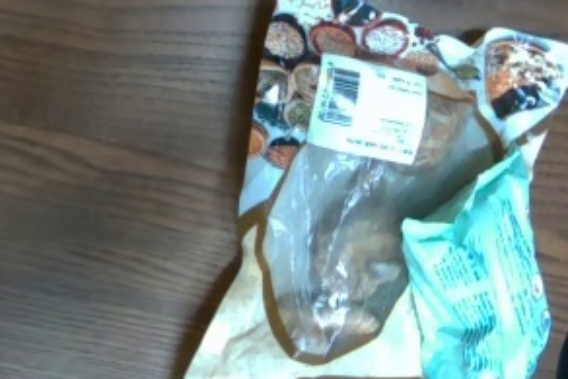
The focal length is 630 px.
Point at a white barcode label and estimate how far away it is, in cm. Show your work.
Location: (366, 121)
Endpoints: (316, 99), (423, 120)
Span in pixels = sqrt((423 - 316)**2 + (120 - 99)**2) = 109 px
Actual span ~ 4.9 cm
Distance from the camera = focal length * actual span / span in pixels = 630 * 4.9 / 109 = 28.3 cm
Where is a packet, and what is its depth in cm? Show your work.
Location: (376, 339)
Endpoints: (240, 211), (542, 286)
Span in pixels = sqrt((542 - 240)**2 + (286 - 211)**2) = 311 px
Actual span ~ 14.1 cm
Distance from the camera = focal length * actual span / span in pixels = 630 * 14.1 / 311 = 28.6 cm
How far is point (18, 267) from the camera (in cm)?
30.8
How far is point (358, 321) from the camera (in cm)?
28.9
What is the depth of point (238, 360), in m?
0.298
